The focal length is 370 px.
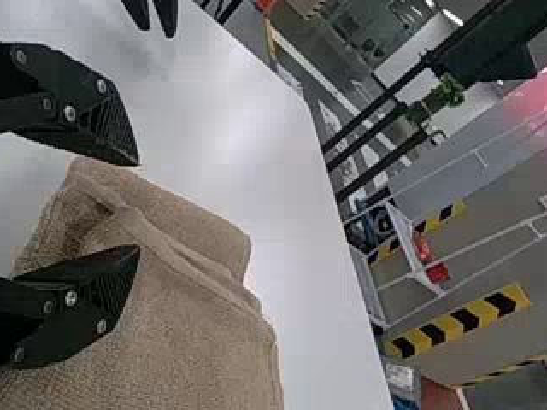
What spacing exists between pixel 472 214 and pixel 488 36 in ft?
3.184

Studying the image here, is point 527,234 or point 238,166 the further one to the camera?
point 527,234

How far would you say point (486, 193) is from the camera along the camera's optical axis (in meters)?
2.188

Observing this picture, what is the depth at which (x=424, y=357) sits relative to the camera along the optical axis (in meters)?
2.158

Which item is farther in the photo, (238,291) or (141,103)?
(141,103)

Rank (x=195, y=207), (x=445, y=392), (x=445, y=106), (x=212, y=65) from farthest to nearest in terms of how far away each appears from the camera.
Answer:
(x=445, y=106), (x=445, y=392), (x=212, y=65), (x=195, y=207)

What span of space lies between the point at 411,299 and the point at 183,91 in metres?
2.023

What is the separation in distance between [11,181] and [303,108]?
28.76 inches

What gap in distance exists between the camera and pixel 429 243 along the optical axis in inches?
90.59

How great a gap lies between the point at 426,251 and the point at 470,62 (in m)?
0.991

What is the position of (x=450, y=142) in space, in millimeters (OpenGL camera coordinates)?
(1216, 430, -2557)

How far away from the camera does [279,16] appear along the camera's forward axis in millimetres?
6144

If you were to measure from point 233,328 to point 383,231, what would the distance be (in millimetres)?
2488

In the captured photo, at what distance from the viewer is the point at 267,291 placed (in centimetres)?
38.4

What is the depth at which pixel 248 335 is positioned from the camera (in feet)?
0.902

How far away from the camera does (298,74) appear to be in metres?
4.897

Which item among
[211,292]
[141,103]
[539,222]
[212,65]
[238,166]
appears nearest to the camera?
[211,292]

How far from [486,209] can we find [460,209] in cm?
14.9

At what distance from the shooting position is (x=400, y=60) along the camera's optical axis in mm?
7728

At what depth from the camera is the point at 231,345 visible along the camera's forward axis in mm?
261

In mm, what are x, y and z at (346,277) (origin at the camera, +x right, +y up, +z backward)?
(102, -103, -526)

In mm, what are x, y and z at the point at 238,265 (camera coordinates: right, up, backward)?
(-30, -52, -318)
